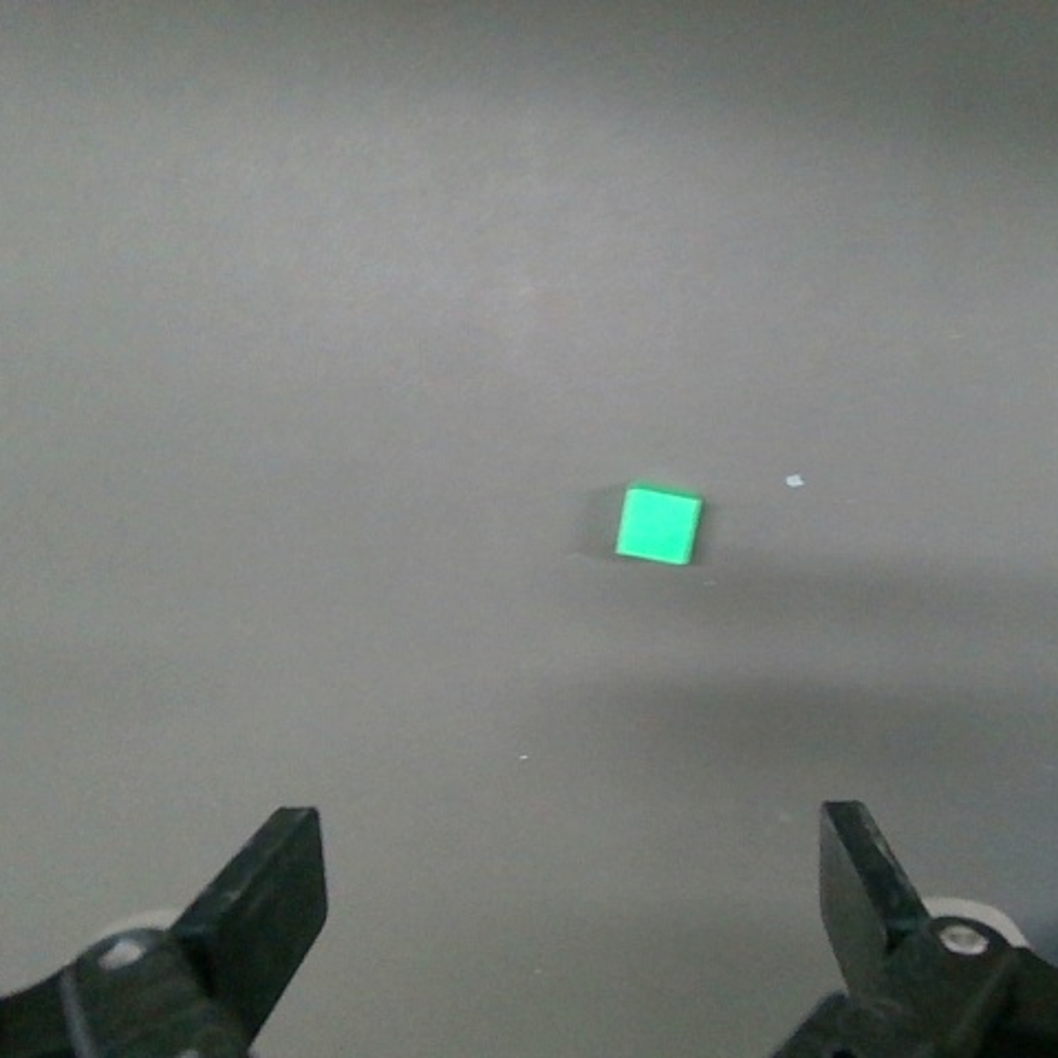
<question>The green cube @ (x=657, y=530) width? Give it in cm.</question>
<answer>4.0 centimetres</answer>
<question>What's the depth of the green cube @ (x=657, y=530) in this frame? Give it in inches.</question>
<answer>18.0 inches</answer>
